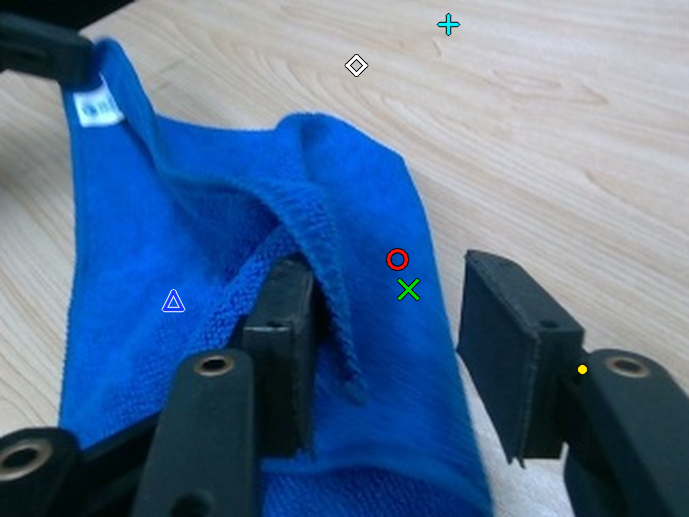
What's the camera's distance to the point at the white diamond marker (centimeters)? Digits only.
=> 28.8
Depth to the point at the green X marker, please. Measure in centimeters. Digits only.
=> 16.7
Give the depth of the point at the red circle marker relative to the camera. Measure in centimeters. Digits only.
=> 17.6
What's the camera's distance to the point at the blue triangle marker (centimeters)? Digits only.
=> 18.6
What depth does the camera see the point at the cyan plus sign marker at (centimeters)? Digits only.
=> 29.8
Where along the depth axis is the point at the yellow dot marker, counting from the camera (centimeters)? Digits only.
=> 6.9
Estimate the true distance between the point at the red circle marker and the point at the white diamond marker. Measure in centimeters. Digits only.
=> 16.4
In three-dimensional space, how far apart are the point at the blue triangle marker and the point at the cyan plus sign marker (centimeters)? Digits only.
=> 24.2
